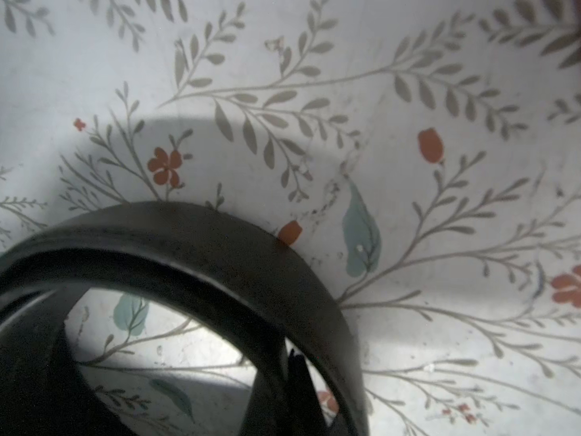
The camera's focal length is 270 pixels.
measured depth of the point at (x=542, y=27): 0.069 metres
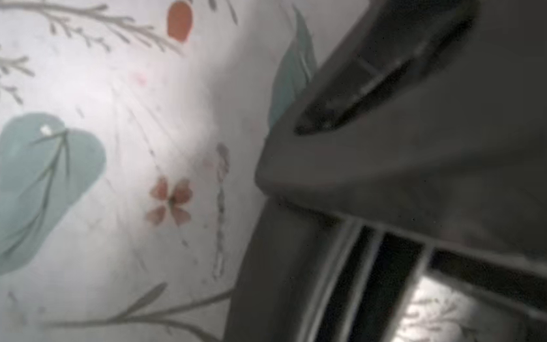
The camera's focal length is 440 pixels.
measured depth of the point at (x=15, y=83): 0.093 metres
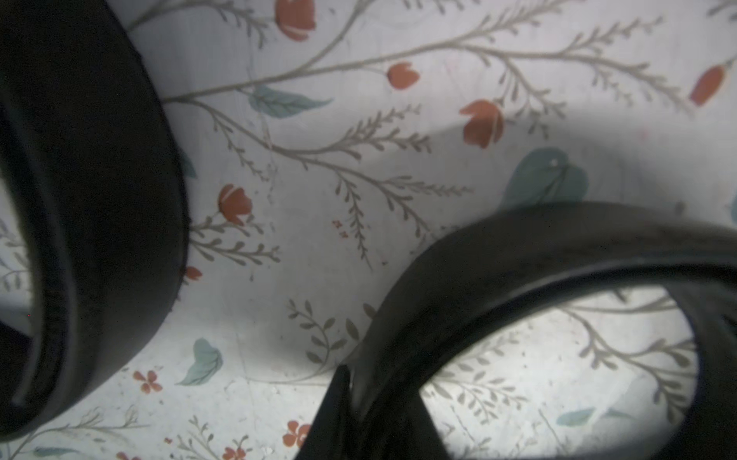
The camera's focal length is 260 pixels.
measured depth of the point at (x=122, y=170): 0.064 metres
